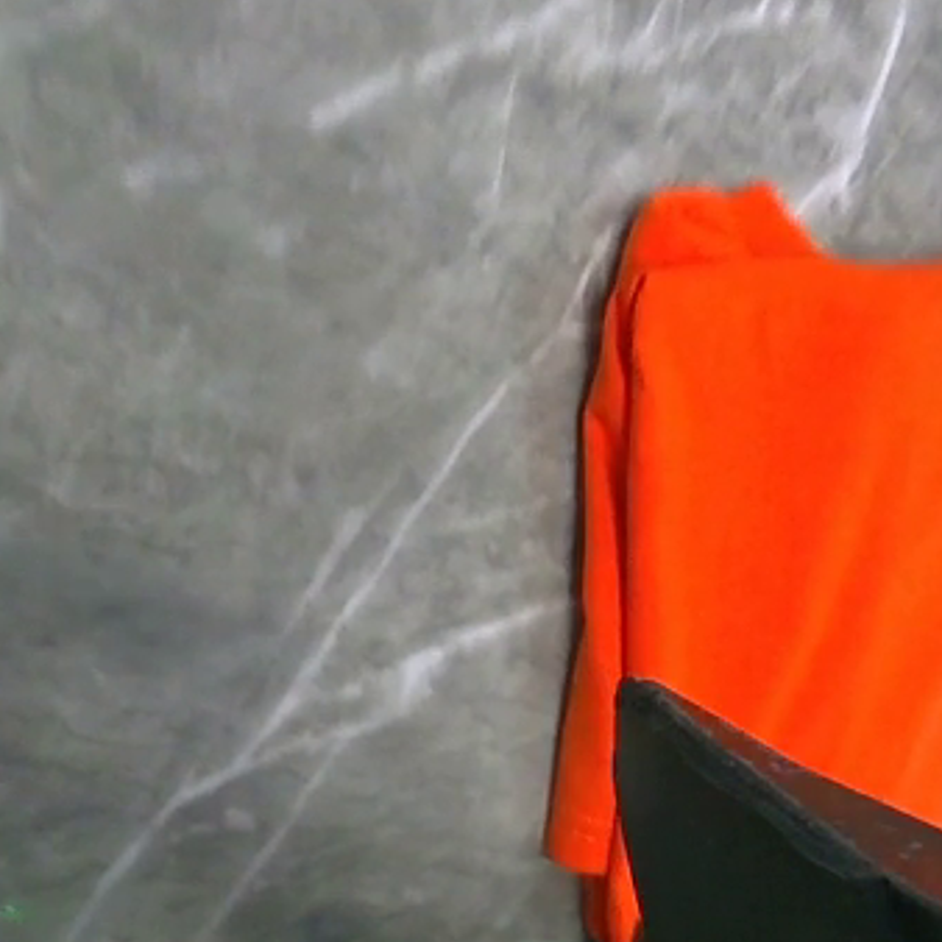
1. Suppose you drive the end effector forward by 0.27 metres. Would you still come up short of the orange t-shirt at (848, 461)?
No
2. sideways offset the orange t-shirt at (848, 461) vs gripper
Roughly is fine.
Approximately 0.15 metres right.
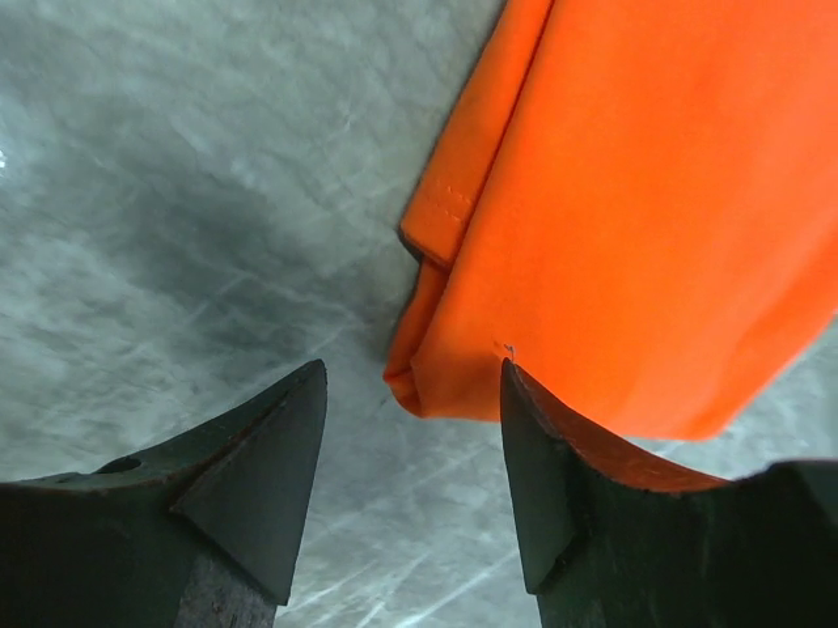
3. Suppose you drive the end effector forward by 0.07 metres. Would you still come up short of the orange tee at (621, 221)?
No
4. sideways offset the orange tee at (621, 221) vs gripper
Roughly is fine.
Approximately 0.06 metres right.
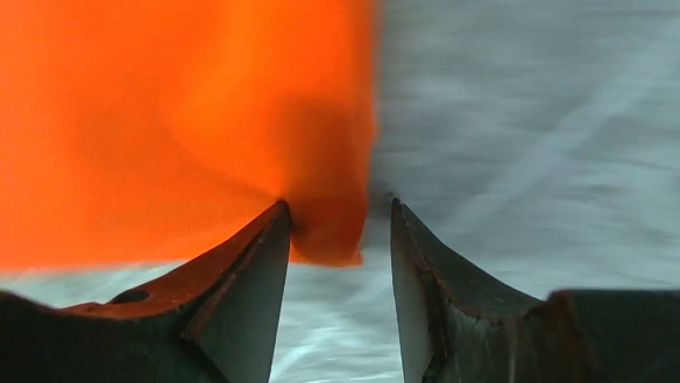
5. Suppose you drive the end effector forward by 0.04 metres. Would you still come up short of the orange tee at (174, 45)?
No
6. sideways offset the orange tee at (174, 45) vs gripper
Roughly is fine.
Approximately 0.05 metres left.
